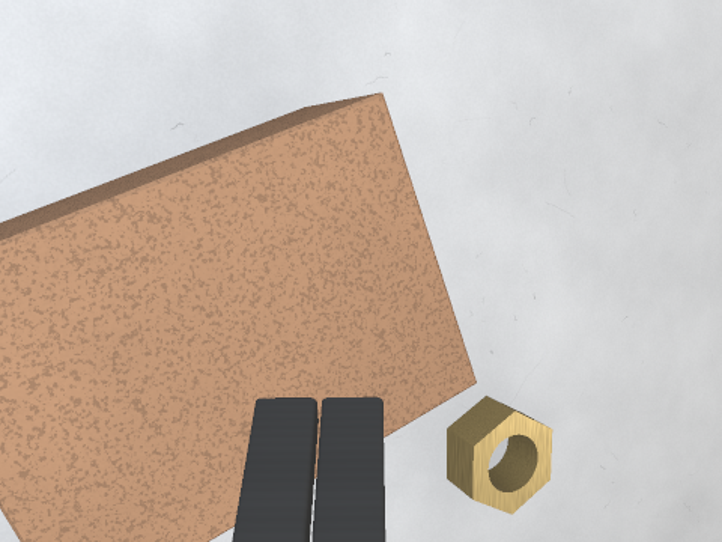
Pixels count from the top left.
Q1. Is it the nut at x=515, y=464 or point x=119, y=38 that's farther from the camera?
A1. the nut at x=515, y=464

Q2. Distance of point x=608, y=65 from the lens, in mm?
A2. 242 mm

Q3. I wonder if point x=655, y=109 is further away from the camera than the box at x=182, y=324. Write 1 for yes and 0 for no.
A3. 1

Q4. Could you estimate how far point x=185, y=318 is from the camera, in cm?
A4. 14.1 cm

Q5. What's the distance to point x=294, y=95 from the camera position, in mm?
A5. 197 mm

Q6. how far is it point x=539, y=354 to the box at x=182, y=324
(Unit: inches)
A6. 5.9 in

